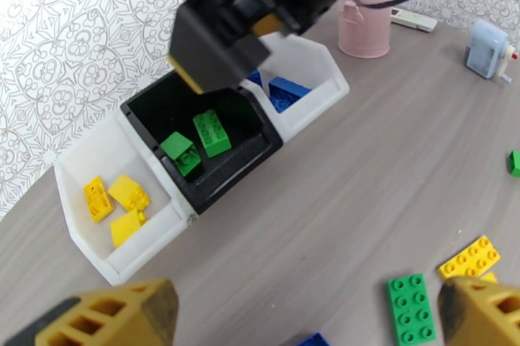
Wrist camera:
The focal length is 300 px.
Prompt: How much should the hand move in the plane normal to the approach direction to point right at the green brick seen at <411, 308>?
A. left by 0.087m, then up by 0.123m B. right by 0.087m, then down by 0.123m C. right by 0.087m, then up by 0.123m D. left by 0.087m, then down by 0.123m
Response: B.

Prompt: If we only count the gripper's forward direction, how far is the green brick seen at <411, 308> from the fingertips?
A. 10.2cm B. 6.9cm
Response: B.

